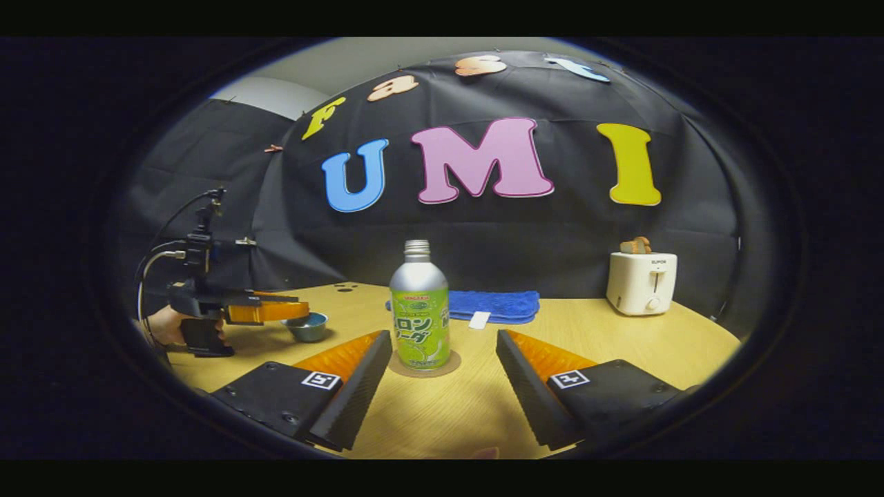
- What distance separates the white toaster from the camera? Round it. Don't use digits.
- Thirty-one centimetres.
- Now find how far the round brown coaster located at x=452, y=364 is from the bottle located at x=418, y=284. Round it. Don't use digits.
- Fifteen centimetres.
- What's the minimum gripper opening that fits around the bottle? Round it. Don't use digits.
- Six centimetres.
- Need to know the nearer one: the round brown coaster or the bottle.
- The bottle.
